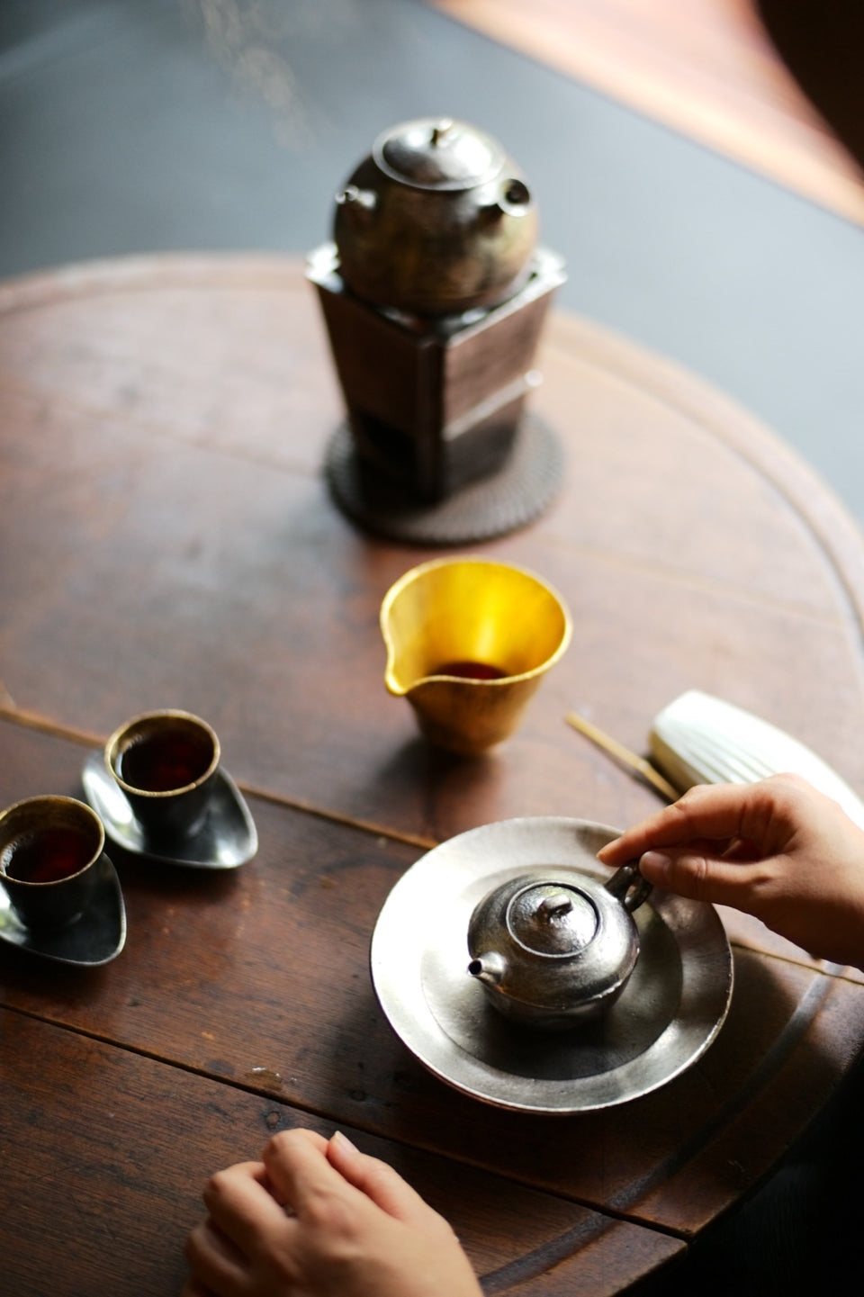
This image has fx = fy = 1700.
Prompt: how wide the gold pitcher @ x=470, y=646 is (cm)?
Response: 8.8 cm

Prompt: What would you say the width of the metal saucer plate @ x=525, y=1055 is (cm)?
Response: 15.8 cm

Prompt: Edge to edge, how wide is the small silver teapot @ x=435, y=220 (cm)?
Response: 10.7 cm

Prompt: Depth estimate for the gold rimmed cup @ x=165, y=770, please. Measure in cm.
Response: 82.0 cm

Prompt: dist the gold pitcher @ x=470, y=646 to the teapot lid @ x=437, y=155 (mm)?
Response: 257 mm

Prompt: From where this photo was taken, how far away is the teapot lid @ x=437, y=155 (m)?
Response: 0.887 m

